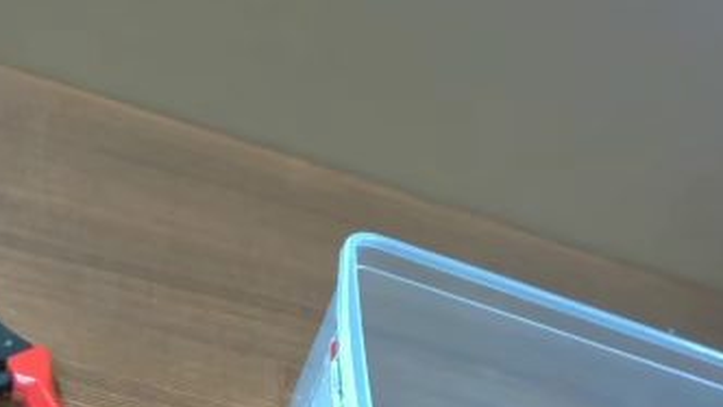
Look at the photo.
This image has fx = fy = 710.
Q: Need depth of the spot at (491, 279) from the camera. Answer in mm. Digits only.
A: 347
Q: Need the farther of the spot at (138, 33) and the spot at (567, 225) from the camera.
A: spot at (567, 225)
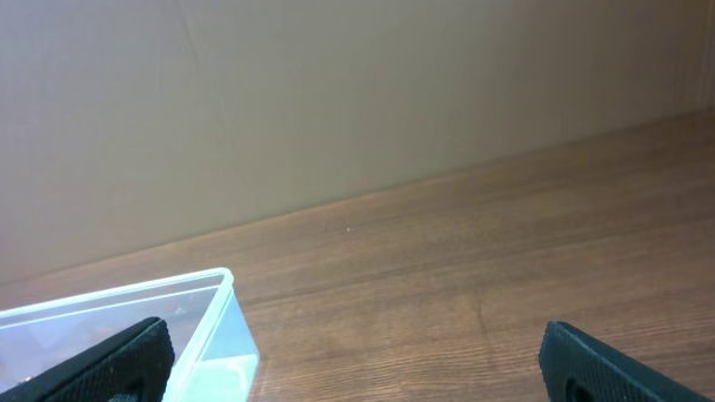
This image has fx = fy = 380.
Q: Need depth of the spot at (428, 277) from the camera. Answer in mm. Digits only.
A: 404
Q: Need the farther of the spot at (445, 60) and the spot at (347, 326) from the camera.
A: spot at (445, 60)
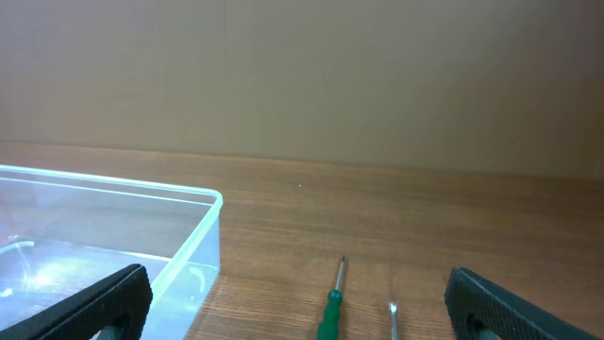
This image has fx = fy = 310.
Q: Need depth of the spot at (255, 51) from the camera. Answer in mm. Digits only.
A: 562
Q: Need the farther of the spot at (375, 230) and the spot at (147, 215) from the camera.
A: spot at (375, 230)
